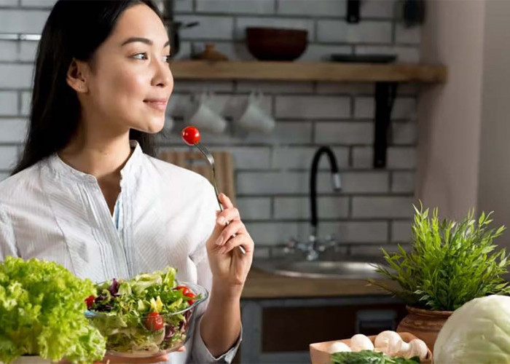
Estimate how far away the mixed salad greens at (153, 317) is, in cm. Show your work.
Edges: (86, 299), (206, 299)
Actual span ~ 18.6 cm
Span in pixels = 206 - 86 = 120 px
Focal length ~ 1380 px
Depth = focal length * actual span / span in pixels = 1380 * 18.6 / 120 = 213.9 cm
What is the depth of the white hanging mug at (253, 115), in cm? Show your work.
Edges: (243, 109), (275, 124)
Actual span ~ 10.2 cm
Span in pixels = sqrt((275 - 243)**2 + (124 - 109)**2) = 35 px
Depth = focal length * actual span / span in pixels = 1380 * 10.2 / 35 = 402.2 cm
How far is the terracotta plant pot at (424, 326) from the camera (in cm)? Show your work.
Edges: (451, 311), (431, 351)
Actual span ~ 7.6 cm
Span in pixels = sqrt((451 - 431)**2 + (351 - 311)**2) = 45 px
Depth = focal length * actual span / span in pixels = 1380 * 7.6 / 45 = 233.1 cm
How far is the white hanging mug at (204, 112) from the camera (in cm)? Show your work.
Edges: (204, 93), (204, 132)
Actual span ~ 11.1 cm
Span in pixels = 132 - 93 = 39 px
Depth = focal length * actual span / span in pixels = 1380 * 11.1 / 39 = 392.8 cm
